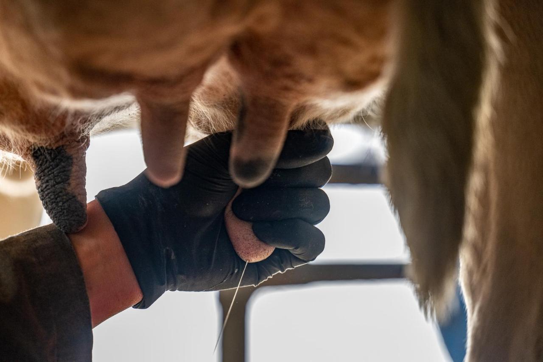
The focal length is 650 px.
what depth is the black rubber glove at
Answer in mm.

345mm

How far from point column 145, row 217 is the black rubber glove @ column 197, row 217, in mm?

27mm

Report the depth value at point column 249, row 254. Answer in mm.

357mm

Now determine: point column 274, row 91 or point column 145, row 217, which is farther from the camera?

point column 145, row 217

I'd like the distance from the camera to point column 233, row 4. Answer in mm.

200mm

